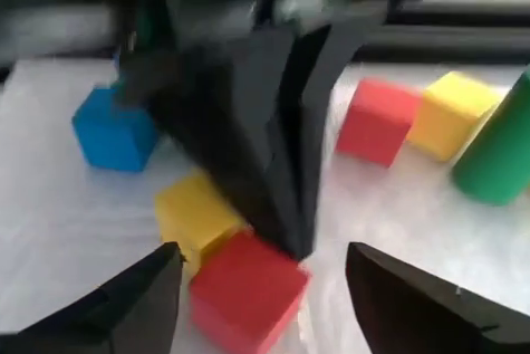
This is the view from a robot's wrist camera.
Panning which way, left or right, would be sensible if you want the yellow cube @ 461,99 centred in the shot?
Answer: right
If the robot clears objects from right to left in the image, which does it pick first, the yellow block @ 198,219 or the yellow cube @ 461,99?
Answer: the yellow cube
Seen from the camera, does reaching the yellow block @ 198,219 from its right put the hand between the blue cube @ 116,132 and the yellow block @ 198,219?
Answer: no
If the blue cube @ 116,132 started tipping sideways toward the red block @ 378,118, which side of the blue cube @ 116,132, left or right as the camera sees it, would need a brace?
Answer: right
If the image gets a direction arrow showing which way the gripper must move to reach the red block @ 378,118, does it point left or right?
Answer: right
